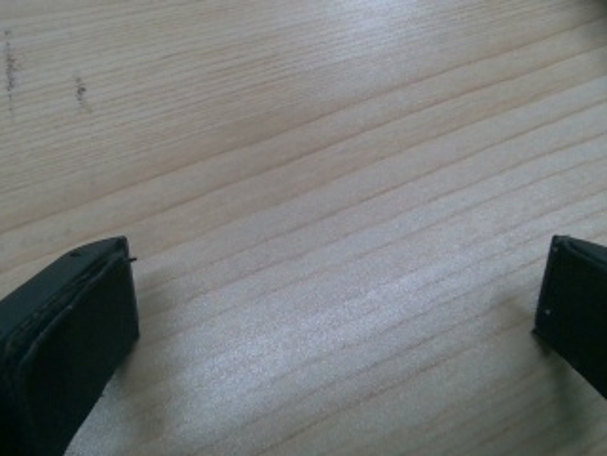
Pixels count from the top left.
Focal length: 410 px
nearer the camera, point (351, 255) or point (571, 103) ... Point (351, 255)
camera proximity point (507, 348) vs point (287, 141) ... Point (507, 348)
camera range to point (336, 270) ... 4.1 inches
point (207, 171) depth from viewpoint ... 4.6 inches
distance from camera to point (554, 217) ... 4.3 inches
